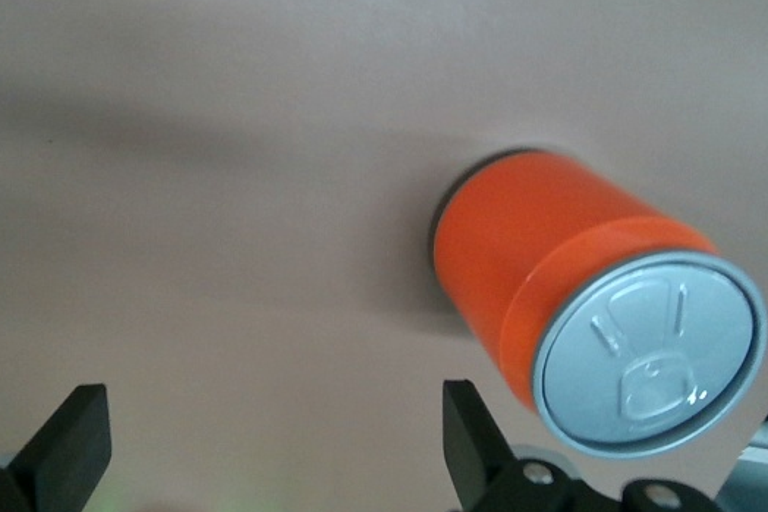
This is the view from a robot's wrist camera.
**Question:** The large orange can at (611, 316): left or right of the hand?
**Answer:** right

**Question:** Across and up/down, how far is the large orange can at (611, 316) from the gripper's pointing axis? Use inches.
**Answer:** right 8.1, down 1.9

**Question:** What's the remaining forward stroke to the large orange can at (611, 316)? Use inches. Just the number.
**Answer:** 7.6

